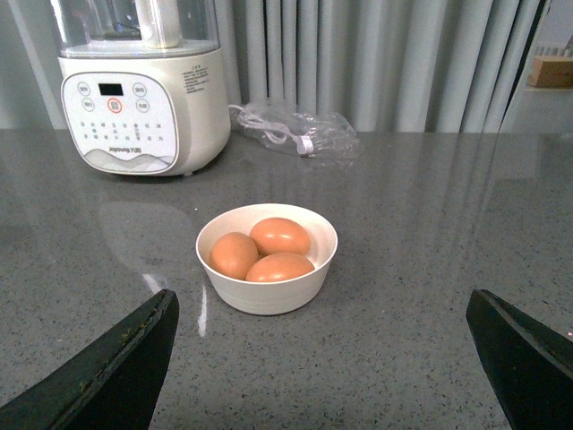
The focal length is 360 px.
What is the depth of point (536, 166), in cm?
56.2
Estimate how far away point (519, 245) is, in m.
0.372
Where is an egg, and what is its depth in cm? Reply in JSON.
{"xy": [234, 255], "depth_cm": 29.7}
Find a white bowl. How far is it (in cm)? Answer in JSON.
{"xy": [285, 296], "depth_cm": 27.2}
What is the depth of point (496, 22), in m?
0.610
